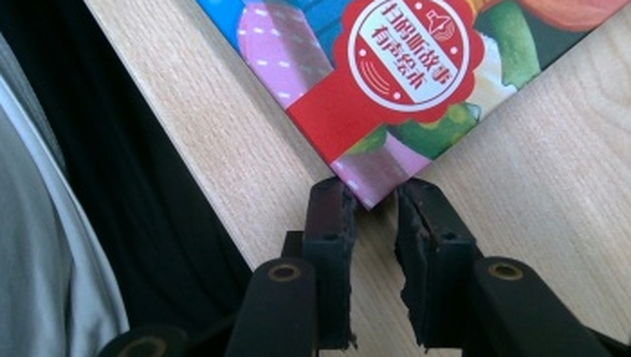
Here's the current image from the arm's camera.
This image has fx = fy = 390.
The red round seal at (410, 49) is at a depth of 8.4 cm.
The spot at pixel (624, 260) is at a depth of 10.6 cm.
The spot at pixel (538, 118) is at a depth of 10.6 cm.
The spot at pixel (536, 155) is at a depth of 10.6 cm.
